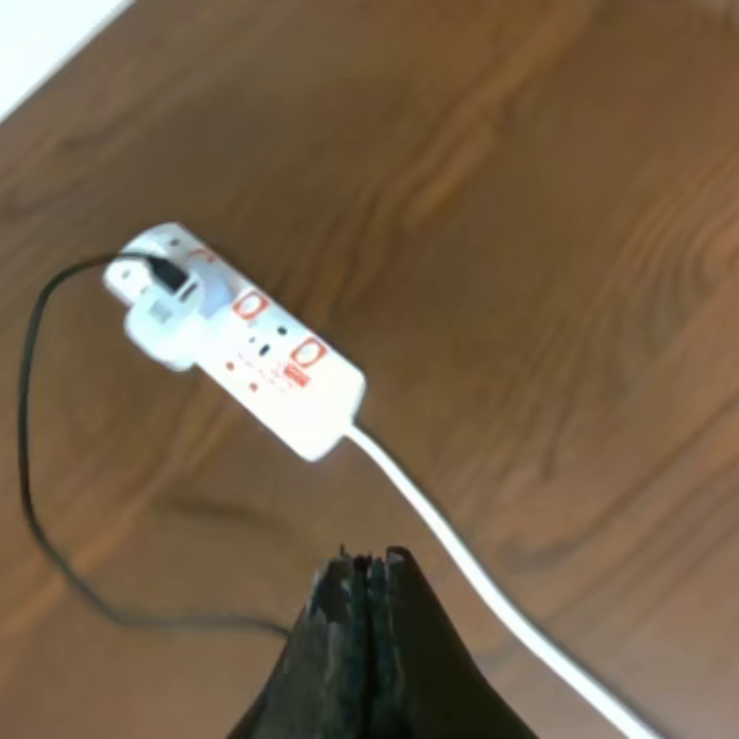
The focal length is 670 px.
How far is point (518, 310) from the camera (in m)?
0.44
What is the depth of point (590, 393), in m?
0.42
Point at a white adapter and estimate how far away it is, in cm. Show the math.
Position in the image: (204, 321)
Endpoints: (208, 373), (270, 296)
Size in the image = √((270 − 208)² + (373 − 296)²) = 99 px
Real size ≈ 6.6 cm
Distance = focal length × real size ÷ size in the image = 670 × 6.6 ÷ 99 = 44.7 cm
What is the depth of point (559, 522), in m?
0.40
